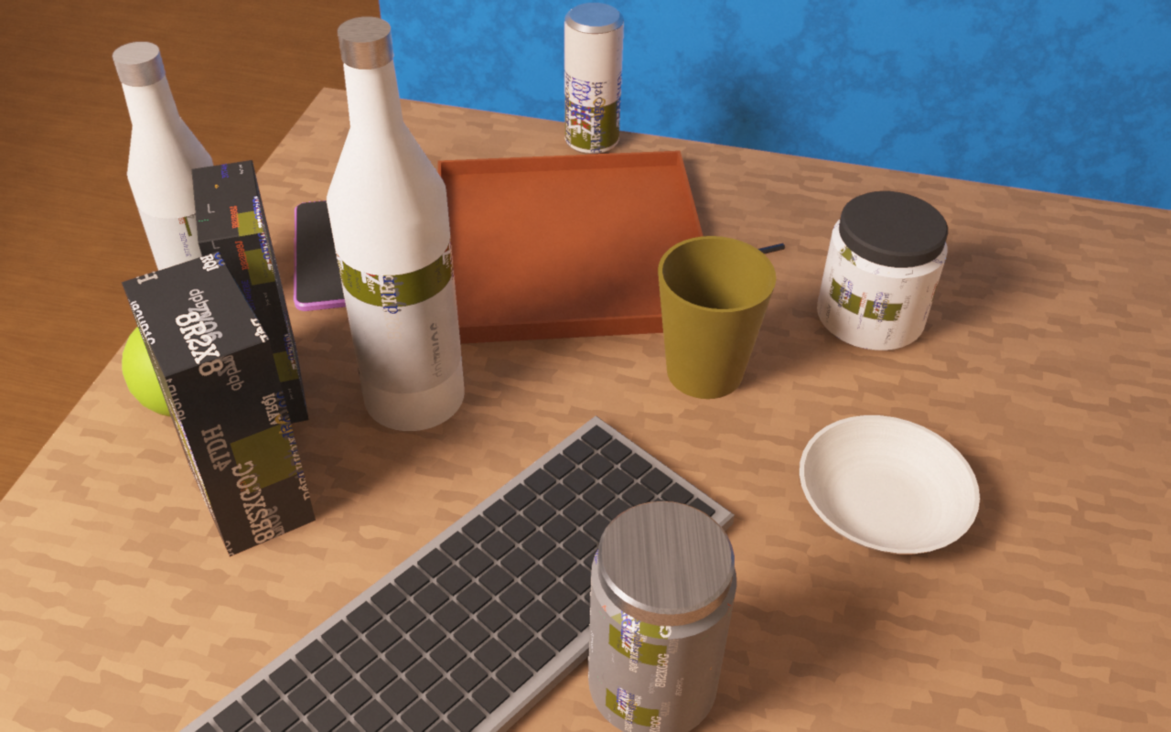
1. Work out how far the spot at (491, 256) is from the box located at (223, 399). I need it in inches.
Straight line: 14.0 inches.
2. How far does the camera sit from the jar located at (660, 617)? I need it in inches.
22.1 inches from the camera.
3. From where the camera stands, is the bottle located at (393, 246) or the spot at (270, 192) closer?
Going with the bottle located at (393, 246).
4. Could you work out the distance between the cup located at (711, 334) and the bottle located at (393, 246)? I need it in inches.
Around 9.2 inches, point to point.
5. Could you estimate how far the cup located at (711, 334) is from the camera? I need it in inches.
It's about 31.1 inches away.
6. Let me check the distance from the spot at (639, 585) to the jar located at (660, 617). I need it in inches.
approx 0.8 inches
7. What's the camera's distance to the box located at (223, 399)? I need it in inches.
25.7 inches.
